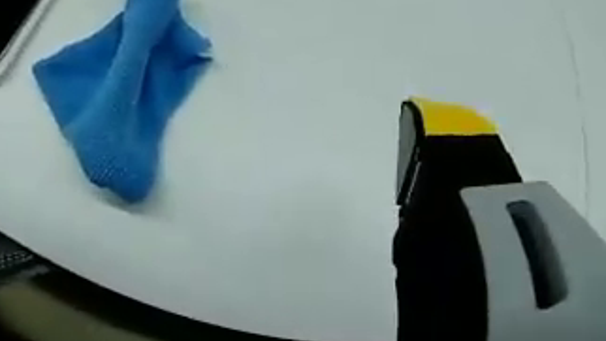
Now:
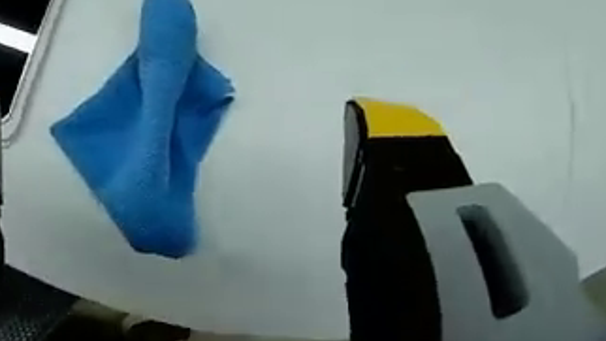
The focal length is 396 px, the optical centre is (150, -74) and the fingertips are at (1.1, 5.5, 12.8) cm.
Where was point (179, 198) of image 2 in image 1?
[144, 144]
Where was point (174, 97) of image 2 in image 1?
[150, 42]
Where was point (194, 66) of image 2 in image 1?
[173, 21]
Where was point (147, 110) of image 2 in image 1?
[123, 50]
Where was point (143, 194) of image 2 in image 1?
[109, 135]
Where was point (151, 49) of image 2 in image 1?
[135, 1]
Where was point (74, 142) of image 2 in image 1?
[52, 82]
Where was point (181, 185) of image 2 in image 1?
[148, 132]
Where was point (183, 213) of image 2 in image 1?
[146, 159]
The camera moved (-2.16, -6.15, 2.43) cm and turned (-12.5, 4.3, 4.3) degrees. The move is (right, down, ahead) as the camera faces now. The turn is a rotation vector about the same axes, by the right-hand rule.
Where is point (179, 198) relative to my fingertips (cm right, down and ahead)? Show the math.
Match in image 1: (144, 144)
Lens distortion: too large to triangulate
Depth ≈ 14.0 cm
Right of the camera ≈ 1.2 cm
Down from the camera ≈ 11.6 cm
Offset = (right, down, depth) − fingertips = (1.2, 11.6, 14.0) − (1.1, 5.5, 12.8) = (0.1, 6.1, 1.2) cm
If I closed now, would that point be between the fingertips? no
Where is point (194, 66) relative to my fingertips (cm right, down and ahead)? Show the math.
Match in image 1: (173, 21)
Lens distortion: small
With the camera's turn undone = (173, 21) rotated by (12.5, -4.3, -4.3) degrees = (147, -68)
Shift in y = -68 − 66 = -134 px
Pixels from centre = -68 − (-74) = 6 px
Depth = (focal length × move down − pixels from centre × move ahead) ÷ shift = (396 × (-6.15) − 6 × 2.43) ÷ (-134) = (-2435.4 − 14.58) ÷ (-134) = -2449.98 ÷ (-134) = 18.3 cm
Right of the camera ≈ 2.2 cm
Down from the camera ≈ 6.8 cm
Offset = (right, down, depth) − fingertips = (2.2, 6.8, 18.3) − (1.1, 5.5, 12.8) = (1.1, 1.3, 5.5) cm
If I closed now, would that point be between the fingertips? no
